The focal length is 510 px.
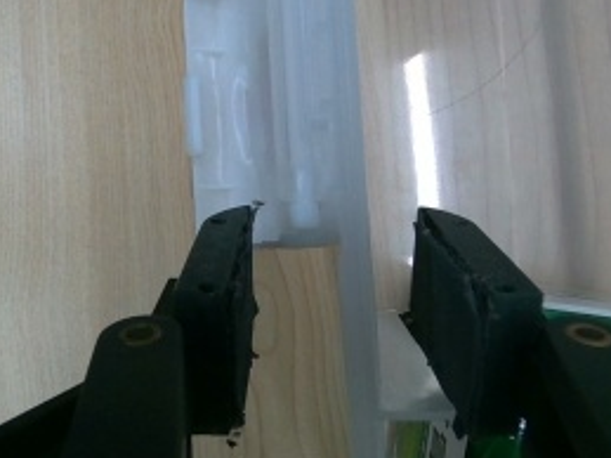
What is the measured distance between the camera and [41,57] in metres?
0.180

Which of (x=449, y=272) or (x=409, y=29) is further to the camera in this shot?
(x=409, y=29)

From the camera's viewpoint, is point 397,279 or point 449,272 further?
point 397,279

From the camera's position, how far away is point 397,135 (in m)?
0.179

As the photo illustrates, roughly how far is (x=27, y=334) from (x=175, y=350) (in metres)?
0.141

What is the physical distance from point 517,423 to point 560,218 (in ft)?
0.391

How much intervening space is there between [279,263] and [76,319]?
0.244 feet

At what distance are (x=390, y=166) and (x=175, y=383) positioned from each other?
0.133m

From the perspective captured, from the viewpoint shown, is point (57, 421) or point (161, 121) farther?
point (161, 121)

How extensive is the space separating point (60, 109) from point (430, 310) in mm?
151

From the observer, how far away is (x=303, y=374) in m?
0.179

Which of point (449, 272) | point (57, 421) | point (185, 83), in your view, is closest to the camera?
point (57, 421)

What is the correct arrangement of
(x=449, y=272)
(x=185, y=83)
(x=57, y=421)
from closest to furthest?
(x=57, y=421) < (x=449, y=272) < (x=185, y=83)

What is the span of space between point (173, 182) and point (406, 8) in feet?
0.336

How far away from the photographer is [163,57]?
0.588 ft

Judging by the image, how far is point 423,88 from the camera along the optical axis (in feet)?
0.586

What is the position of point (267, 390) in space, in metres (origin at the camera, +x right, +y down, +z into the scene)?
(-0.013, 0.056, 0.179)

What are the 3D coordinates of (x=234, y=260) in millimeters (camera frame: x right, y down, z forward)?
(-11, 5, 83)

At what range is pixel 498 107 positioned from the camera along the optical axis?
0.585 feet

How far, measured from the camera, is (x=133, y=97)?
17.9 centimetres

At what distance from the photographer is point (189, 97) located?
17.8cm

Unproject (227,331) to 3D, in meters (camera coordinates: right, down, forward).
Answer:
(-0.011, 0.015, 0.075)

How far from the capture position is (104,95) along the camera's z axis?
179 millimetres
